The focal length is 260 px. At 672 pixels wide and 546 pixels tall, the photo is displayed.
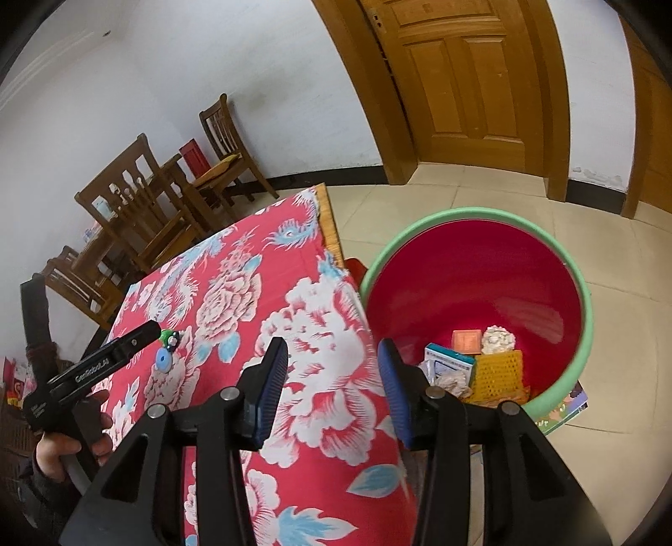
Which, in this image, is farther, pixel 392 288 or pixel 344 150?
pixel 344 150

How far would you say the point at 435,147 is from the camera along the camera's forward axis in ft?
4.226

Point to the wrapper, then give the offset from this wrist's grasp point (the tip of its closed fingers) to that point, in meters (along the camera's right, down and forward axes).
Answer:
(170, 338), offset (-0.218, 0.044, 0.158)

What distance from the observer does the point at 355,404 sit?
16.7 cm

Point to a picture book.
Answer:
(567,408)

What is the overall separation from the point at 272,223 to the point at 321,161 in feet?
4.380

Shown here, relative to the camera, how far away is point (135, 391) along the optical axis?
26.4 centimetres

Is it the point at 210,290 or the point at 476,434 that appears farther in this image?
the point at 210,290

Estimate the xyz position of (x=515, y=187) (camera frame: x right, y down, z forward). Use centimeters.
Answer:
(90.7, -45.1, 99.6)

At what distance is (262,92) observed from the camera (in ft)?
4.171

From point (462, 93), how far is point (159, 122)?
8.831 ft

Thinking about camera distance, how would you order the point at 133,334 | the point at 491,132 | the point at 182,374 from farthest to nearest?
the point at 491,132 → the point at 182,374 → the point at 133,334

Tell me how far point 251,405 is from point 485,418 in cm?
7.6

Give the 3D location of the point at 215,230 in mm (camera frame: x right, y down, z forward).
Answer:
(-717, -287, 1423)

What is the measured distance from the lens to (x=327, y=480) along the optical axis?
135 millimetres

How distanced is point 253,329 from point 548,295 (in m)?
0.341

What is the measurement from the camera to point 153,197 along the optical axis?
931 mm

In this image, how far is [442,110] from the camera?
1083 millimetres

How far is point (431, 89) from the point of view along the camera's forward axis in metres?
1.019
